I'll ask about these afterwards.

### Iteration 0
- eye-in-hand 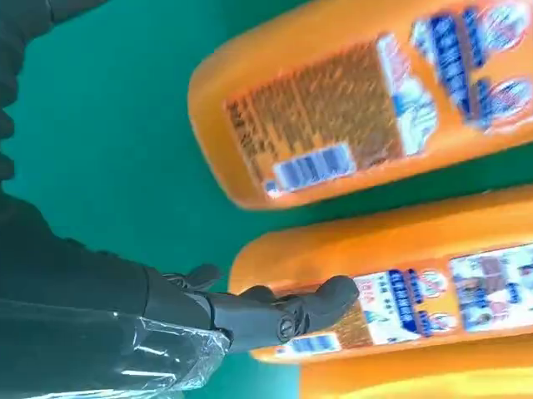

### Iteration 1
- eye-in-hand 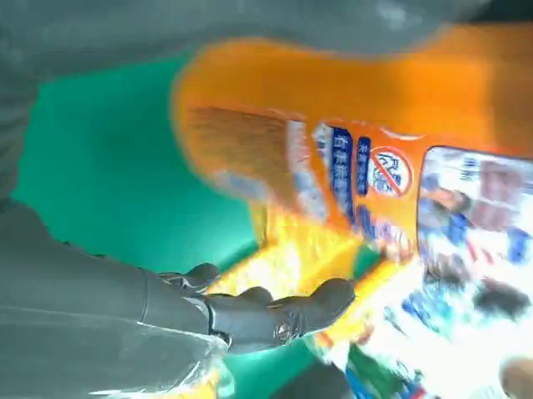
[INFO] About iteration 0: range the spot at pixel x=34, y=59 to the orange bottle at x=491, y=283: 30.5 centimetres
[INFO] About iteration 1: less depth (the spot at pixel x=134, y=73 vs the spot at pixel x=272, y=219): the spot at pixel x=134, y=73
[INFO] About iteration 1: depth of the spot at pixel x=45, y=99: 19.8 centimetres
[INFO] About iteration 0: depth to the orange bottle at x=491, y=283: 19.0 centimetres
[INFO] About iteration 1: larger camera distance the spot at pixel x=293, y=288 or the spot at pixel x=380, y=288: the spot at pixel x=380, y=288
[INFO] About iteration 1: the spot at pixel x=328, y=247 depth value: 50.5 centimetres
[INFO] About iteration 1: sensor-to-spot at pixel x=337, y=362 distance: 75.6 centimetres
